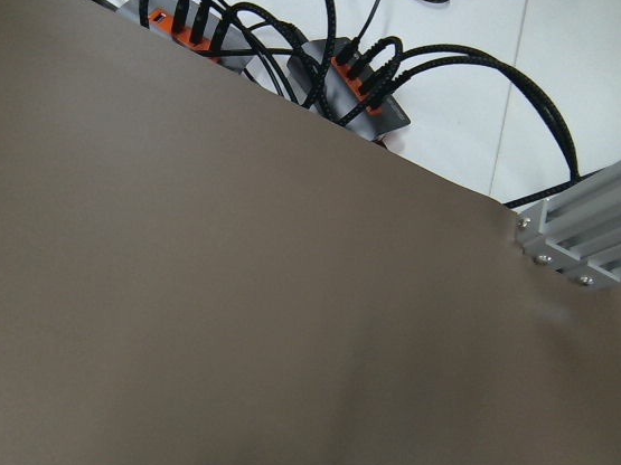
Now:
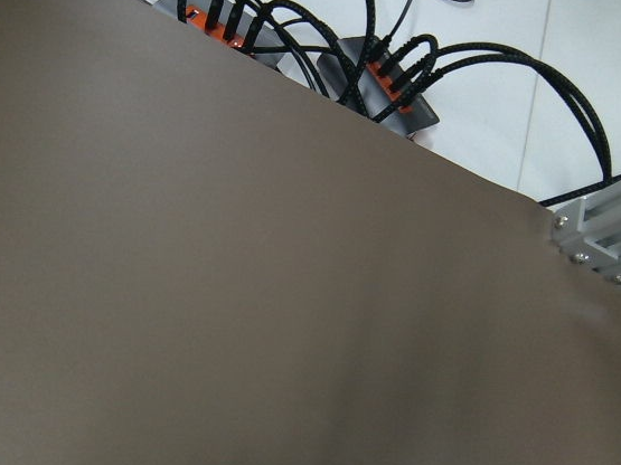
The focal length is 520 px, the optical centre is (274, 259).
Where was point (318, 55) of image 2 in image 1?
[287, 58]
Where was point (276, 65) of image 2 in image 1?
[245, 68]
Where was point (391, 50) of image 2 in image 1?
[361, 51]
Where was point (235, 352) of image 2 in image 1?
[190, 357]
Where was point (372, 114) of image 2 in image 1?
[339, 116]
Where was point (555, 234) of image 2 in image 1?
[519, 235]
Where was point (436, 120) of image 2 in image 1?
[408, 121]
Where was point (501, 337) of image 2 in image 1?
[463, 338]
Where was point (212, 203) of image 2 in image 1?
[169, 208]
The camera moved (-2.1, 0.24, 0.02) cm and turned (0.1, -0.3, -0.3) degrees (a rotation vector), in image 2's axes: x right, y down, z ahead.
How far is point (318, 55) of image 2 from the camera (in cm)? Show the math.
Same point in image 1: (287, 58)
Lens distortion: small
Without the rotation = (287, 58) rotated by (-0.1, 0.3, 0.3) degrees = (291, 59)
Shift in x = 291 - 318 = -27 px
Pixels from centre = 291 - 274 = 17 px
Depth = (focal length * move right - pixels from centre * move ahead) / shift = (520 * (-2.1) - 17 * 0.02) / (-27) = (-1092 - 0.34) / (-27) = -1092.34 / (-27) = 40.5 cm
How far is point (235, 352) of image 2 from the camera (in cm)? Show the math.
Same point in image 1: (190, 357)
Lens distortion: small
Without the rotation = (190, 357) rotated by (-0.1, 0.3, 0.3) degrees = (192, 357)
Shift in x = 192 - 235 = -43 px
Pixels from centre = 192 - 274 = -82 px
Depth = (focal length * move right - pixels from centre * move ahead) / shift = (520 * (-2.1) - (-82) * 0.02) / (-43) = (-1092 - (-1.64)) / (-43) = -1090.36 / (-43) = 25.4 cm
